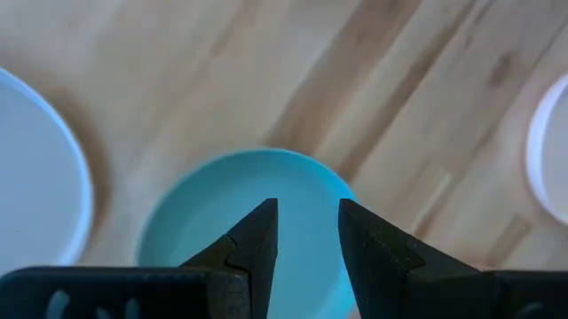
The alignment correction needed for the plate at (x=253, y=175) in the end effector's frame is 3.7 cm to the left and 3.4 cm down.
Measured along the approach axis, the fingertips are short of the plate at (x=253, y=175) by 11.7 cm.
